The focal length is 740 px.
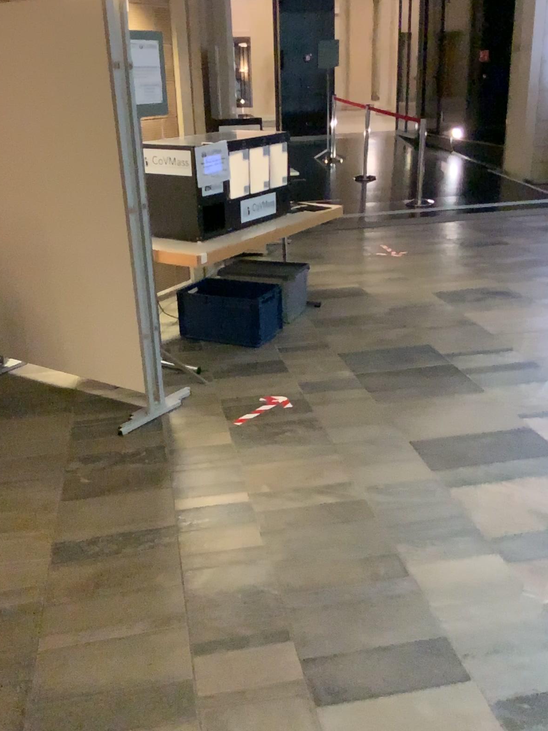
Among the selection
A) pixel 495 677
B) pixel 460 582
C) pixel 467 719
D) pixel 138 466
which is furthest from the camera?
pixel 138 466

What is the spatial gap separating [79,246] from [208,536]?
165cm

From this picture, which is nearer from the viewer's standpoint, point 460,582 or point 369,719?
point 369,719

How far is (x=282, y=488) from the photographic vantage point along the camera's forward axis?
306cm

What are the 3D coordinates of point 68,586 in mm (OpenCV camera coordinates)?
(-691, 742, 2496)

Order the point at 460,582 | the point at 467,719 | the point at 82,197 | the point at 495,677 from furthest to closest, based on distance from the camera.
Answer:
the point at 82,197 > the point at 460,582 > the point at 495,677 > the point at 467,719

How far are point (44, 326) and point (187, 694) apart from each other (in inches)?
97.0

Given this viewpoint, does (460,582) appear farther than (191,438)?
No

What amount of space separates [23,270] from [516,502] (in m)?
2.71

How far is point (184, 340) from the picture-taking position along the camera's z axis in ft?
15.8

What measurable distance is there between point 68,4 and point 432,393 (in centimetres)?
252

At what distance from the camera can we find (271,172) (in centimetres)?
481

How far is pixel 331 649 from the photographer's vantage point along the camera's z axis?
2174 mm

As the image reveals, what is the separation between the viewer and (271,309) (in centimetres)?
485

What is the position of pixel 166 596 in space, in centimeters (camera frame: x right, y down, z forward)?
(-35, 76, 243)

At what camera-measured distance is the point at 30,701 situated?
2029mm

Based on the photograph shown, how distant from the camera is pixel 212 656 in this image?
216 cm

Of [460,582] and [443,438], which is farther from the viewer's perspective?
[443,438]

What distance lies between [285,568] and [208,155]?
261cm

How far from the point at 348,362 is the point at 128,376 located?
1.36m

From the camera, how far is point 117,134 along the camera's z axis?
323 cm

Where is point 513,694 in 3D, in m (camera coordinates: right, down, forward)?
(0.64, 0.88, 2.00)

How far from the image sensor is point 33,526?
2852 millimetres
